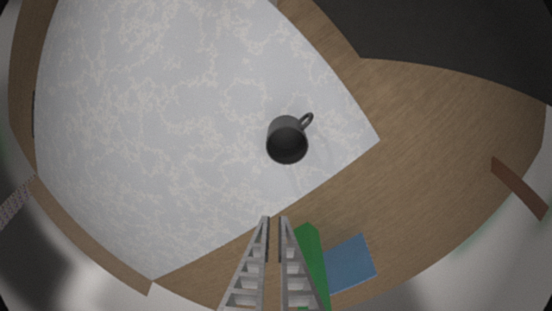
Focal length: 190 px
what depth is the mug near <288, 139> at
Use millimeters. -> ~450 mm
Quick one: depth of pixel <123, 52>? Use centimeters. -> ~33.7 cm
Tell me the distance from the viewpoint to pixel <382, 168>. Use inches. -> ~57.5 in
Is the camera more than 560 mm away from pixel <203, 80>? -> no
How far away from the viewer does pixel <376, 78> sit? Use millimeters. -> ~1118 mm
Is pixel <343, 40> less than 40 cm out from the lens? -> no
